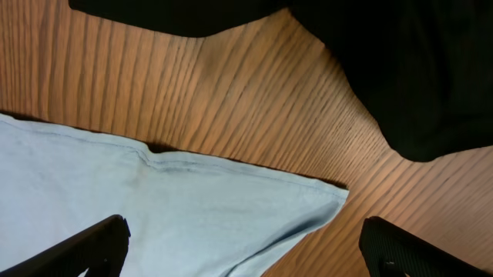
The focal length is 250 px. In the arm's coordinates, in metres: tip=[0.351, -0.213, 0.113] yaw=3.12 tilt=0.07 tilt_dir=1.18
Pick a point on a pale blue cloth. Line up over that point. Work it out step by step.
Pale blue cloth: pixel (219, 212)
Going straight down, the gripper lands at: (249, 110)
Offset right in the image ≈ -0.029 m
Offset up in the image ≈ -0.110 m
Image right, in the arm's axes = (cos(yaw), sin(yaw)) = (cos(3.12), sin(3.12)) = (-1.000, 0.022)
Image up, in the arm's axes = (-sin(yaw), cos(yaw)) = (-0.022, -1.000)
Move = offset right × image right + offset up × image up = -0.029 × (-1.000, 0.022) + (-0.110) × (-0.022, -1.000) = (0.031, 0.109) m
New position = tip + move = (0.351, -0.213) + (0.031, 0.109) = (0.382, -0.104) m
Length of the move = √(0.031² + 0.109²) = 0.113 m
Lined up before moving (within 0.02 m)? 0.113 ≥ 0.02, so no
